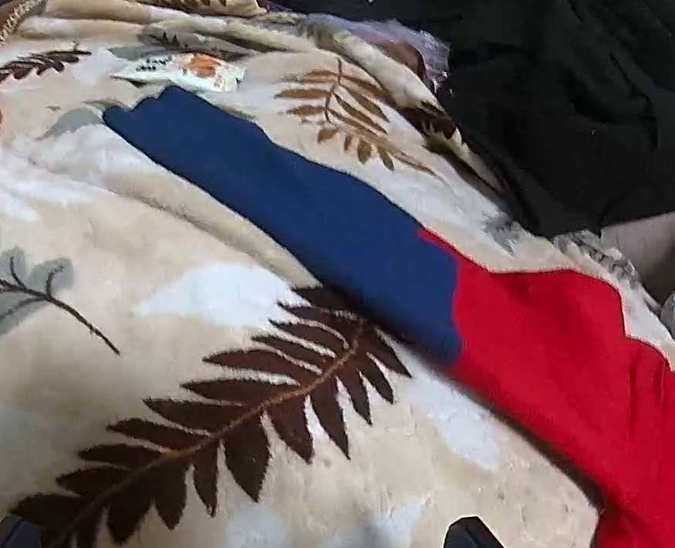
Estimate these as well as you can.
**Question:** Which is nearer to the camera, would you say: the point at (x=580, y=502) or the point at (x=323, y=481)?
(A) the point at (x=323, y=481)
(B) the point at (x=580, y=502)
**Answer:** (A) the point at (x=323, y=481)

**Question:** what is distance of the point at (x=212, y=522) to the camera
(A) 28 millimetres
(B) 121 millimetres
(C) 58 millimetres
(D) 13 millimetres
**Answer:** (B) 121 millimetres

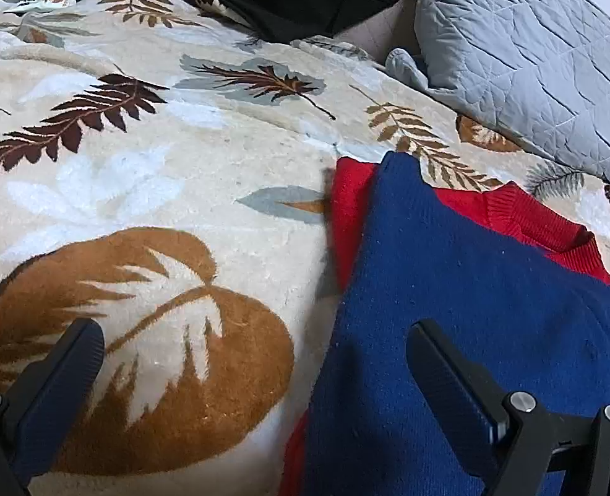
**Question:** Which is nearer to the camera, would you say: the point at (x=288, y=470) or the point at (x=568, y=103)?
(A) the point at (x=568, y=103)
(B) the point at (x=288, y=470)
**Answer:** (B) the point at (x=288, y=470)

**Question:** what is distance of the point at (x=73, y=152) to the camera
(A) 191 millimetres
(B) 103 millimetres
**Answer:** (A) 191 millimetres

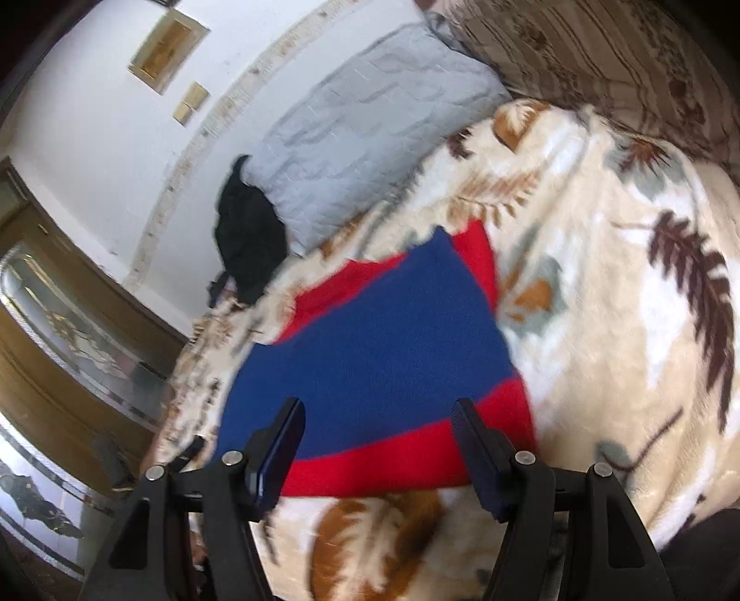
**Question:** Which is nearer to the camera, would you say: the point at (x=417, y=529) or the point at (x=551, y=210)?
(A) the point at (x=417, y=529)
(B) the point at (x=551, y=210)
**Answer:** (A) the point at (x=417, y=529)

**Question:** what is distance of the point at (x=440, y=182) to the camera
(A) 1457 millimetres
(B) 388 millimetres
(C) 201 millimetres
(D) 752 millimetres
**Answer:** (B) 388 millimetres

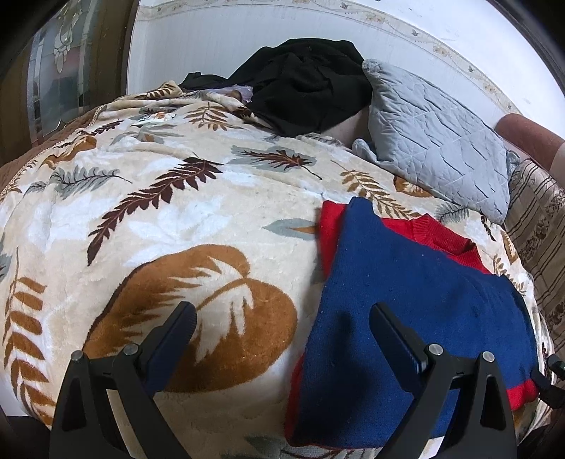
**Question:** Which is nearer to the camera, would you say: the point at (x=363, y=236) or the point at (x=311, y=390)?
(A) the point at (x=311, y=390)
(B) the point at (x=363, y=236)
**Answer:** (A) the point at (x=311, y=390)

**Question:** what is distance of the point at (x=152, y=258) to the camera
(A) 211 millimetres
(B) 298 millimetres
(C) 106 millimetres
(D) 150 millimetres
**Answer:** (D) 150 millimetres

